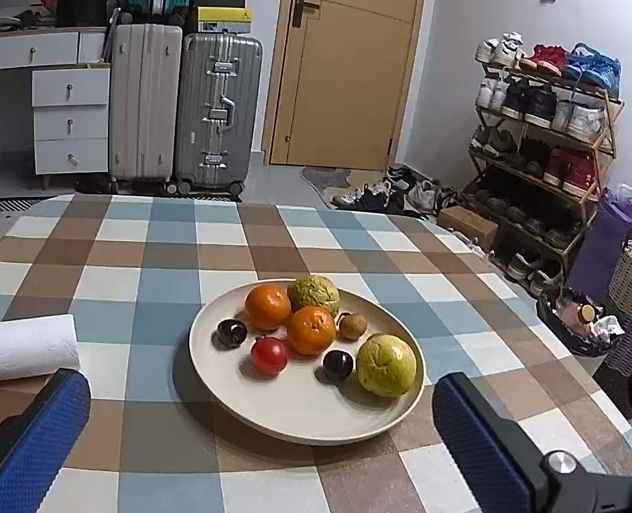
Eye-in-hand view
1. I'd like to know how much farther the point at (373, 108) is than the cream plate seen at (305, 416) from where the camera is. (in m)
2.26
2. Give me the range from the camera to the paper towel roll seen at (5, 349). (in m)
0.26
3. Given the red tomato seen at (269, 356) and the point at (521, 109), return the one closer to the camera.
red tomato seen at (269, 356)
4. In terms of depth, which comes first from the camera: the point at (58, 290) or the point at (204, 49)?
point at (58, 290)
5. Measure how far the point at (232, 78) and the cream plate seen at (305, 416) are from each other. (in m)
1.75
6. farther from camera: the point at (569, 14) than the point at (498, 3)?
No.
